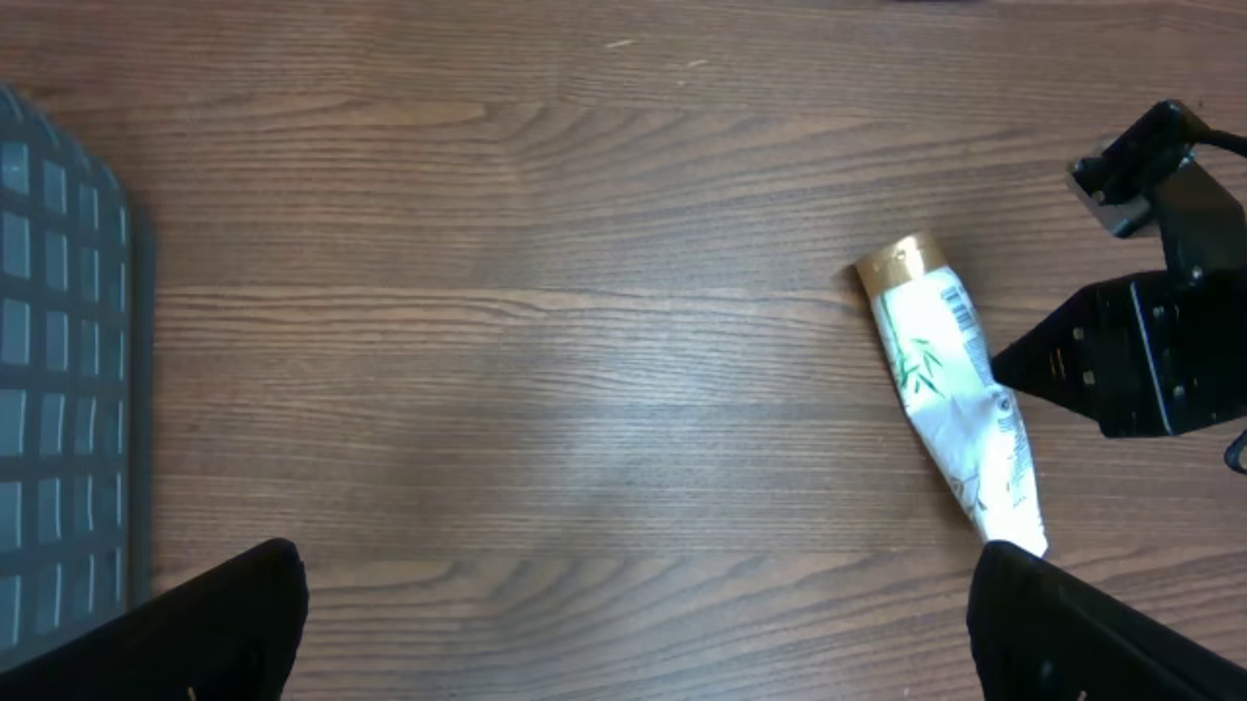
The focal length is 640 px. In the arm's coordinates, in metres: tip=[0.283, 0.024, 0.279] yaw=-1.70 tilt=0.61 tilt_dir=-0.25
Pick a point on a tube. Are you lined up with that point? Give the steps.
Tube: pixel (963, 409)
Going straight down, the gripper lands at: (579, 481)
Error right in the image: about 0.221 m
Error up in the image: about 0.044 m
Image right, in the arm's axes = (cos(yaw), sin(yaw)) = (cos(-1.70), sin(-1.70)) = (-0.129, -0.992)
Image up, in the arm's axes = (-sin(yaw), cos(yaw)) = (0.992, -0.129)
Move = error right * image right + error up * image up = 0.221 * (-0.129, -0.992) + 0.044 * (0.992, -0.129) = (0.015, -0.225) m
New position = tip + move = (0.283, 0.024) + (0.015, -0.225) = (0.298, -0.201) m
Distance to move = sqrt(0.015^2 + (-0.225)^2) = 0.225 m
Lined up (within 0.02 m)? 0.225 >= 0.02, so no
